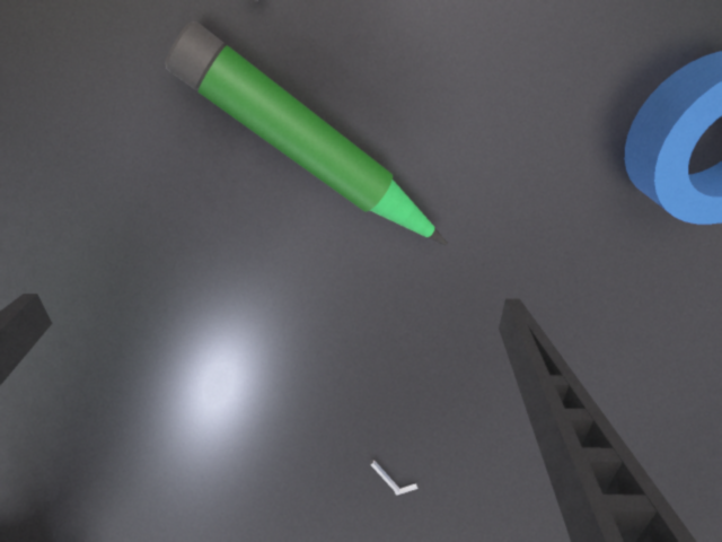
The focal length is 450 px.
[request] Tell me whether the roll of tape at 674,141 is left or right of the end effector.
[reply] Right.
[request] My fingers vs the spot at 711,357: how far apart, left to right?
[reply] 7.6 inches to the right.
[request] Is the gripper lined up with the marker to within 1.8 inches? True or false?
[reply] True.
